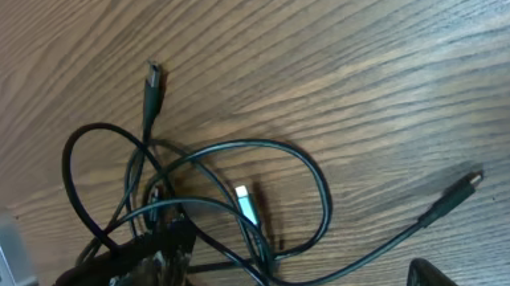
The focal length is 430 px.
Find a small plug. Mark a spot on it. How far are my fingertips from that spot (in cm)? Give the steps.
Where the fingertips would meet: pixel (297, 278), depth ~ 9.5 cm
Small plug: pixel (462, 190), depth ~ 23.4 cm
Ahead = object depth - fingertip depth = 23.4 - 9.5 = 13.9 cm
Right of the fingertips ~ 9.0 cm
Down from the fingertips ~ 0.3 cm
Straight-line distance = sqrt(ahead**2 + right**2 + down**2) = sqrt(13.9**2 + 9.0**2 + 0.3**2) = 16.6 cm
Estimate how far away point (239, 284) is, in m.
0.330
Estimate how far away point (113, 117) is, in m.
0.359
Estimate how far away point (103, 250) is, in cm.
38.4
